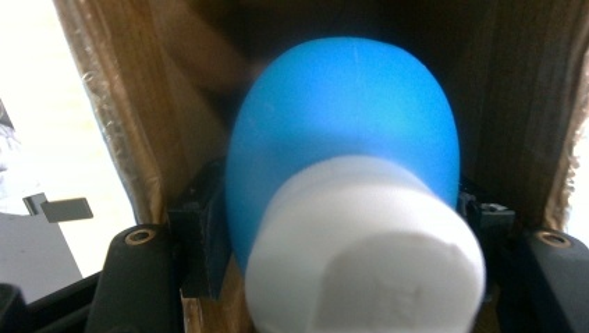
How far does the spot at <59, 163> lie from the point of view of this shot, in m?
0.267m.
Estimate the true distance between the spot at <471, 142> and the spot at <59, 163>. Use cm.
31.6cm.
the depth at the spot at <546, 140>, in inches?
2.7in.
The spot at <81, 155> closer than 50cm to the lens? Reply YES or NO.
YES.
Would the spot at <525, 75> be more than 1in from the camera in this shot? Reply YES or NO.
YES.
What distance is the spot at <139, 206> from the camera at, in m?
0.065m.
